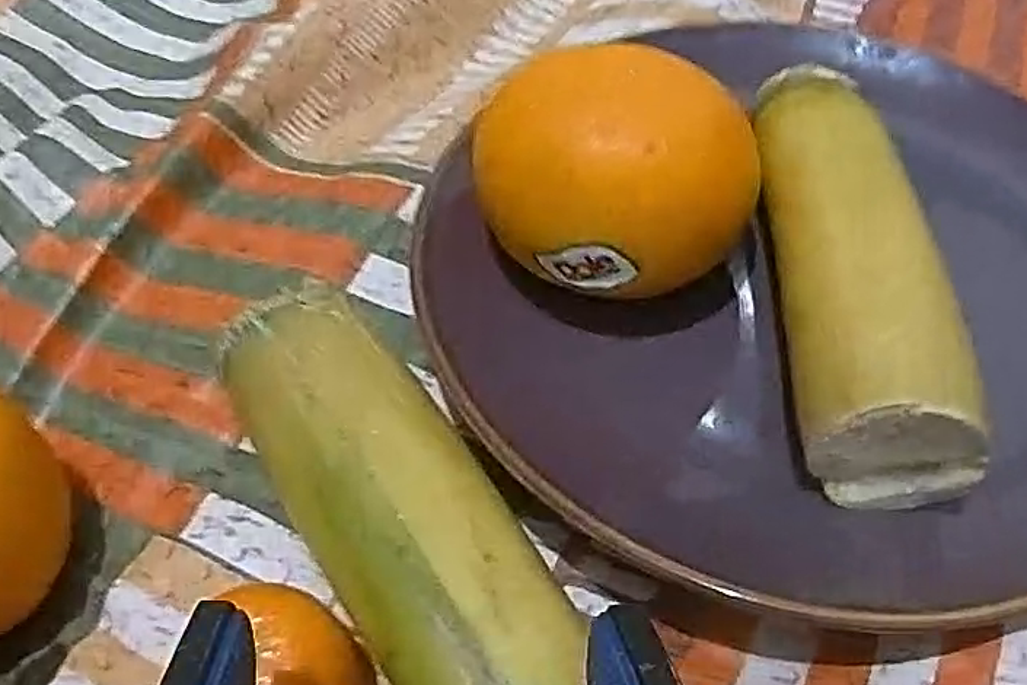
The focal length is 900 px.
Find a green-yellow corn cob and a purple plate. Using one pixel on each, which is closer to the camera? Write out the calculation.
Green-yellow corn cob: pixel (436, 574), depth: about 14.4 cm
Purple plate: pixel (646, 423), depth: about 17.6 cm
Comparison: 14.4 < 17.6
Closer to the camera: green-yellow corn cob
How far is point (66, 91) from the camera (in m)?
0.313
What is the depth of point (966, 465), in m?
0.146
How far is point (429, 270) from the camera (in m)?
0.199
